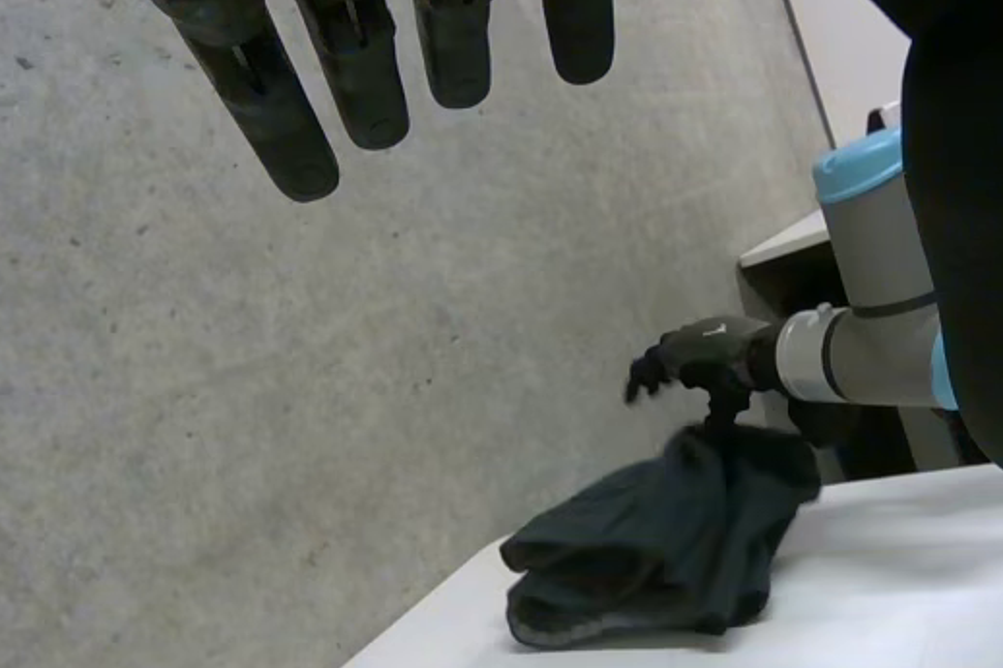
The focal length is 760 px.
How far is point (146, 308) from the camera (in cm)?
65.7
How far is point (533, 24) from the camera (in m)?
1.253
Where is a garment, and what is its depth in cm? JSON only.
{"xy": [659, 539], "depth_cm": 53.4}
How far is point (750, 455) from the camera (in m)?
0.617
